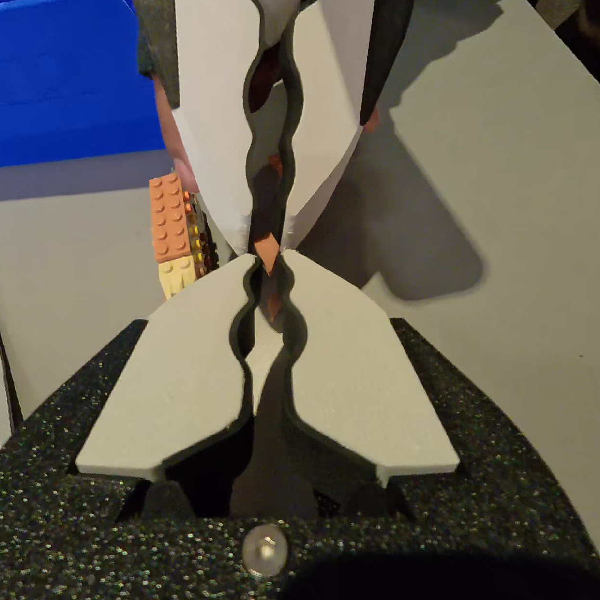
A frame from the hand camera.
### What's the distance to pixel x=436, y=267 from the camera position? [meters]
0.199

### Between pixel x=232, y=434 and pixel x=229, y=247, which is nearer the lens?
pixel x=232, y=434

### Say which is nearer to the lens: pixel x=303, y=202 or pixel x=443, y=487.
pixel x=443, y=487

